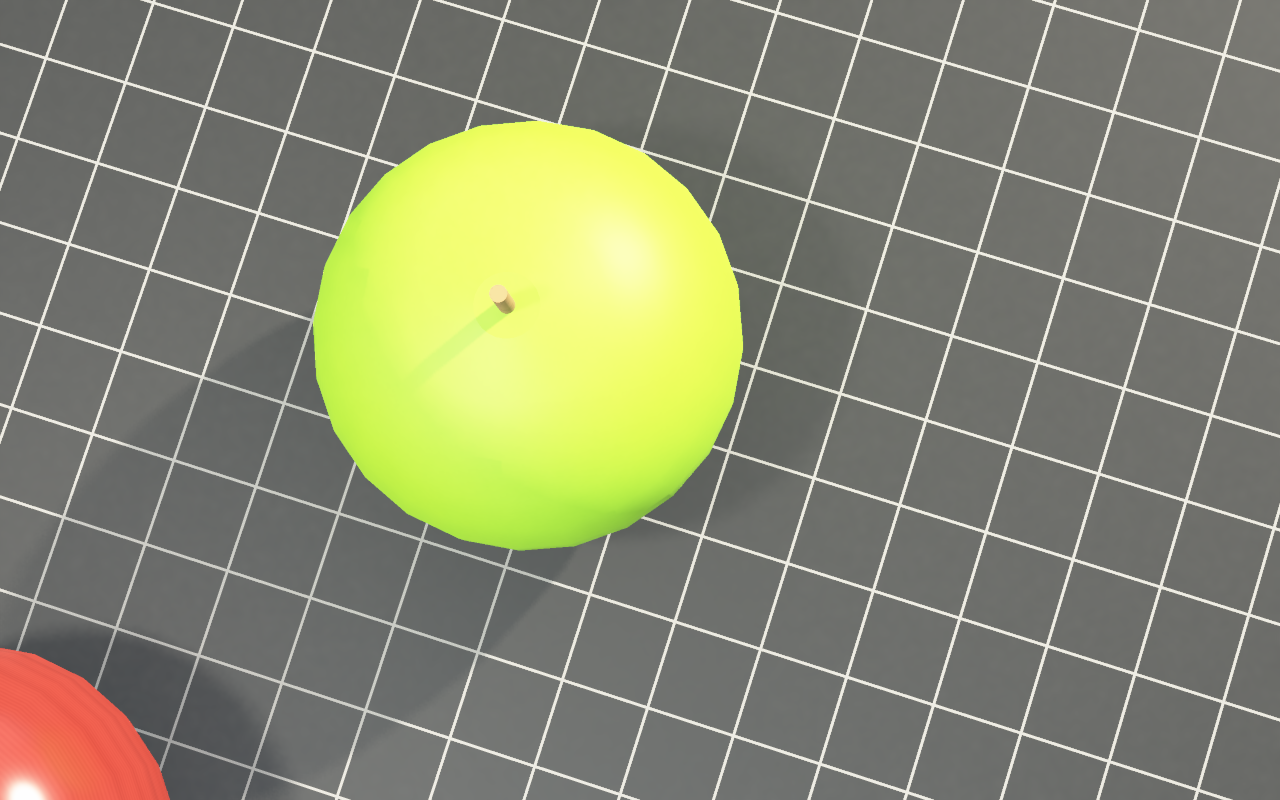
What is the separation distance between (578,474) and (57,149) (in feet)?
0.408

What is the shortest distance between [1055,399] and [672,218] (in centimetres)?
8.2

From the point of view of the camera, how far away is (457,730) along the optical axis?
0.350m

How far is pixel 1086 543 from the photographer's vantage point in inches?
13.68

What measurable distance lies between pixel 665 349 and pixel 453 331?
0.030m

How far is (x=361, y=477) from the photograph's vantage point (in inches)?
13.98

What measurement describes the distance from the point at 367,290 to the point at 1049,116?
4.95 inches

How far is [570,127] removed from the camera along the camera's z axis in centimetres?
31.6

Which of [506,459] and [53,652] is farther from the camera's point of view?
[53,652]

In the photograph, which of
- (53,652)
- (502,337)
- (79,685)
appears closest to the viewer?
(502,337)

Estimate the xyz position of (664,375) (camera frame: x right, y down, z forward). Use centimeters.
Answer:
(0.4, -0.4, 30.1)

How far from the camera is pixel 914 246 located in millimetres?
355

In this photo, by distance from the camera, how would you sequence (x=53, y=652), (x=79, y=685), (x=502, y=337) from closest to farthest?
(x=502, y=337)
(x=79, y=685)
(x=53, y=652)

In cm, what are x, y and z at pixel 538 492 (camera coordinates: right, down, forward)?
(-1.5, 1.3, 30.2)

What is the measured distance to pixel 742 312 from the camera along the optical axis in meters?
0.355

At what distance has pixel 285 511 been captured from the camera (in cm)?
35.5

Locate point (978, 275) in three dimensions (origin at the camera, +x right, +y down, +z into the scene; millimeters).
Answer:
(57, -21, 354)

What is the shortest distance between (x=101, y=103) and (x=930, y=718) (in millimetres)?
177

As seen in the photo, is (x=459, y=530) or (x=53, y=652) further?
(x=53, y=652)

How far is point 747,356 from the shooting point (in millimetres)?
354

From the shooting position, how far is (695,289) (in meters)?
0.305

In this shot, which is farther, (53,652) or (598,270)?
(53,652)

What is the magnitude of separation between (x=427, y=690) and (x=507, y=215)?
0.305 feet
